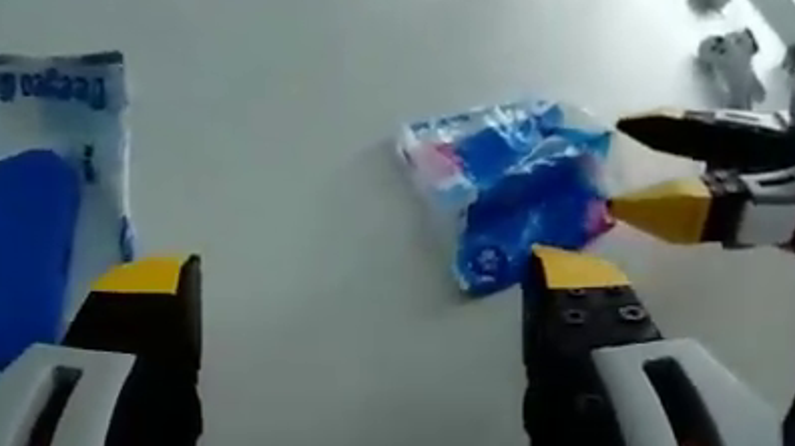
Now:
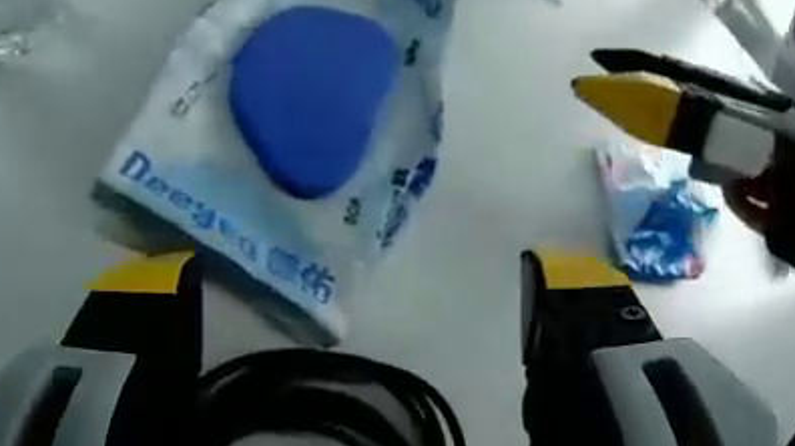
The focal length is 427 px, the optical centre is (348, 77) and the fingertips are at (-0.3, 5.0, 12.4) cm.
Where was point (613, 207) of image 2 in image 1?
[432, 210]
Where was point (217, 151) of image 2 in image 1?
out of view
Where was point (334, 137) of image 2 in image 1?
[29, 303]
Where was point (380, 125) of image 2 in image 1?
[76, 266]
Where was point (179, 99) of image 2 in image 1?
out of view
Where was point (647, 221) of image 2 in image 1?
[501, 203]
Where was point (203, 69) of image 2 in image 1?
out of view
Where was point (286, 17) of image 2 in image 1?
out of view
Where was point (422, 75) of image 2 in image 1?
[106, 186]
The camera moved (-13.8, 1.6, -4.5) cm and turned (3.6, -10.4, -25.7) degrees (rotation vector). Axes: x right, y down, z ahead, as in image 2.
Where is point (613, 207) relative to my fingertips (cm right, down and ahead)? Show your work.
Same point in image 1: (432, 210)
Lens distortion: too large to triangulate
Depth: about 24.2 cm
Right of the camera: about 18.1 cm
Down from the camera: about 8.9 cm
Offset = (right, down, depth) - fingertips = (18.1, 8.9, 24.2) - (-0.3, 5.0, 12.4) = (18.4, 3.9, 11.8) cm
Between the fingers? no
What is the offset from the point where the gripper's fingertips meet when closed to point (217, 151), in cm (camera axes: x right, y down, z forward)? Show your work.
Same point in image 1: out of view, so can't triangulate
Depth: about 16.6 cm
Right of the camera: about -5.3 cm
Down from the camera: about 3.0 cm
Offset = (right, down, depth) - fingertips = (-5.3, 3.0, 16.6) - (-0.3, 5.0, 12.4) = (-5.0, -2.0, 4.2) cm
Between the fingers? no
